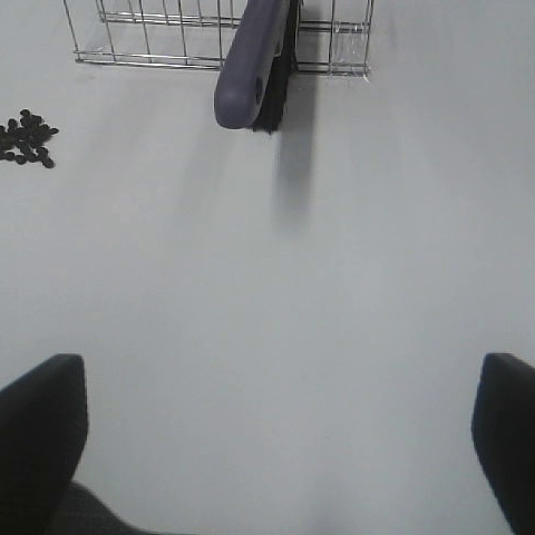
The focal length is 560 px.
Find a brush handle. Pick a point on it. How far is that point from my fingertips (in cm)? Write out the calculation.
Where the fingertips would meet: pixel (282, 392), depth ≈ 12.0 cm
Brush handle: pixel (242, 80), depth ≈ 34.1 cm
Ahead = object depth − fingertip depth = 34.1 − 12.0 = 22.1 cm
Right of the fingertips ≈ -2.4 cm
Down from the fingertips ≈ -13.3 cm
Straight-line distance = √(ahead² + right² + down²) = √(22.1² + (-2.4)² + (-13.3)²) = 25.9 cm
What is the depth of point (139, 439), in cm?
33.4
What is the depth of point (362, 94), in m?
0.548
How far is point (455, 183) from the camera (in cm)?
47.4
